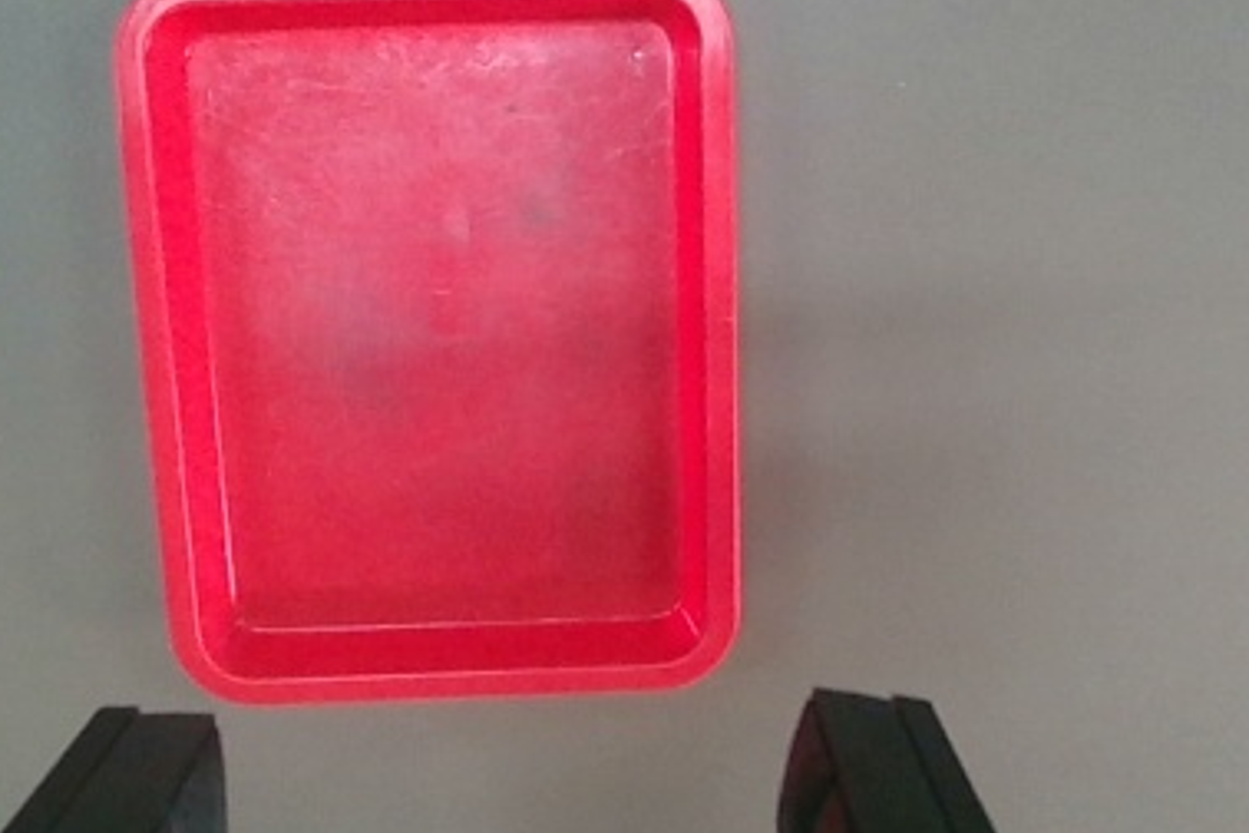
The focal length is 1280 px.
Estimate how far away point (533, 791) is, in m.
0.643
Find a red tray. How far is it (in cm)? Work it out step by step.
Pixel: (431, 199)
Edges: (142, 341), (736, 322)
Size in pixels = sqrt((736 - 142)^2 + (341 - 322)^2) = 594 px
Real size: about 26.4 cm
Distance = focal length * real size / size in pixels = 1280 * 26.4 / 594 = 56.9 cm
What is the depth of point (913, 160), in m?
0.588
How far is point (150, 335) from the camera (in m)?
0.567
